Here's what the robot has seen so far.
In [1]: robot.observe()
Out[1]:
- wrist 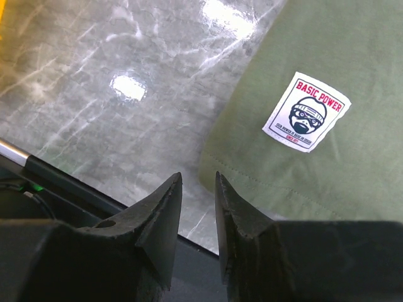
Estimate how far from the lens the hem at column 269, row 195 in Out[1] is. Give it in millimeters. 181 millimeters
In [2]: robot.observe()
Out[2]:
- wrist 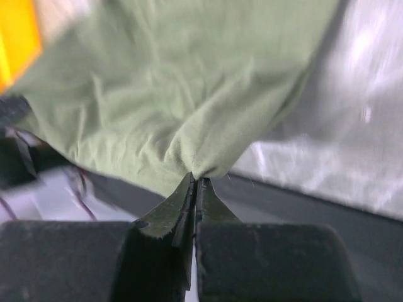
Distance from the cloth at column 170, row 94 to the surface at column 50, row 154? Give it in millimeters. 263 millimeters
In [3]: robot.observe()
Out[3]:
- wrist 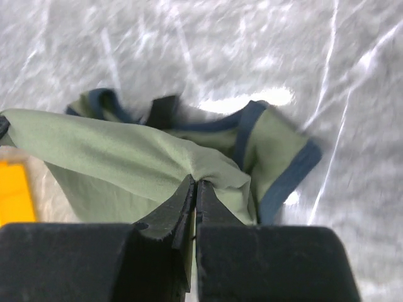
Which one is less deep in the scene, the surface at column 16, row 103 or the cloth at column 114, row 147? The cloth at column 114, row 147
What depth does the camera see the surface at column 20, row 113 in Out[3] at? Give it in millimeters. 227 millimeters
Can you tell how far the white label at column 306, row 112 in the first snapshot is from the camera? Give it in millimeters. 159 millimeters
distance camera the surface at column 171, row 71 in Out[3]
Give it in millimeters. 265 millimeters
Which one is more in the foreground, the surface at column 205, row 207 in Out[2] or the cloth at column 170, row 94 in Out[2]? The surface at column 205, row 207 in Out[2]
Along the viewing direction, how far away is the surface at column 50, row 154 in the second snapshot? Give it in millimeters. 393 millimeters
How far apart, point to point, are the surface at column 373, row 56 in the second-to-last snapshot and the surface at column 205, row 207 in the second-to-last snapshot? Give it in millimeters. 161 millimeters
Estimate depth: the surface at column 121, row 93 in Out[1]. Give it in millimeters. 171 millimeters
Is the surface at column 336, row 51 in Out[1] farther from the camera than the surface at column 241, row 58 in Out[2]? No
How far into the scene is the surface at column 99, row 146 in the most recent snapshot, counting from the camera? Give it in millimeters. 202 millimeters
